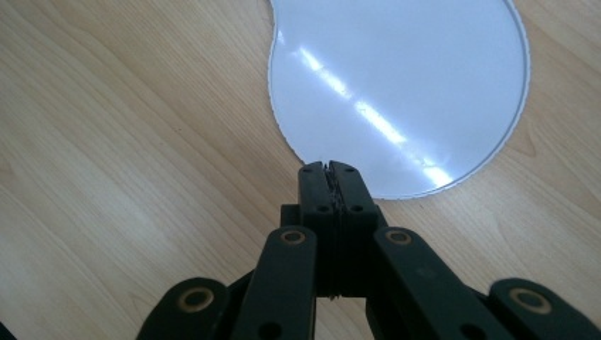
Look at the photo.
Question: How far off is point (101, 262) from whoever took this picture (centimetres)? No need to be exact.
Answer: 24 centimetres

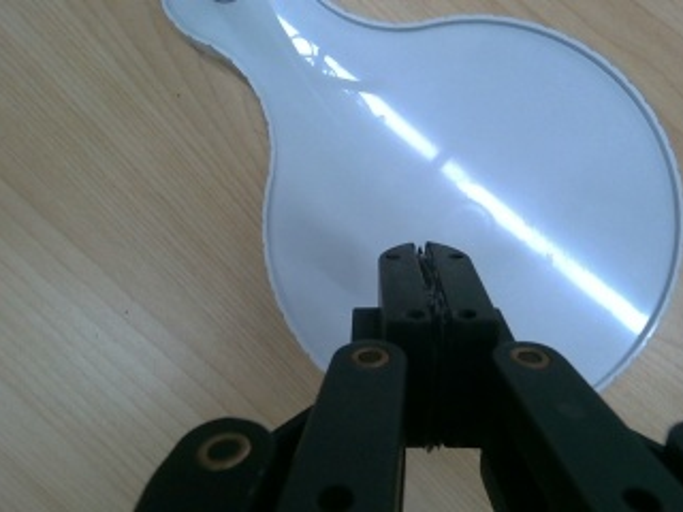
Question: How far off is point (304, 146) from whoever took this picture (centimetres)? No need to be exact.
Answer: 19 centimetres

